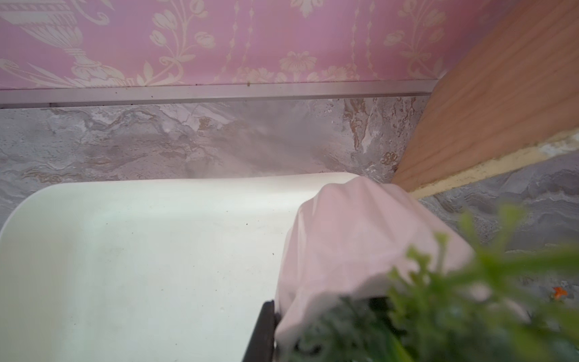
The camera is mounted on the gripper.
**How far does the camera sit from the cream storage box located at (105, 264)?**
The cream storage box located at (105, 264) sits 262 mm from the camera.

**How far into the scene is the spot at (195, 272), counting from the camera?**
From where the picture was taken, the spot at (195, 272) is about 266 mm away.

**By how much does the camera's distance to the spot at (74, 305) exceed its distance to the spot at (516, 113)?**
Along the optical axis, the spot at (74, 305) is offset behind the spot at (516, 113) by 96 mm.

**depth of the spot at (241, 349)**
The spot at (241, 349) sits 251 mm from the camera.

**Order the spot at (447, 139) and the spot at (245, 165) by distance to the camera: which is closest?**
Weighing the spot at (447, 139) against the spot at (245, 165) for camera distance, the nearer is the spot at (447, 139).

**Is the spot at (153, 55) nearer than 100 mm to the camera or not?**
No.

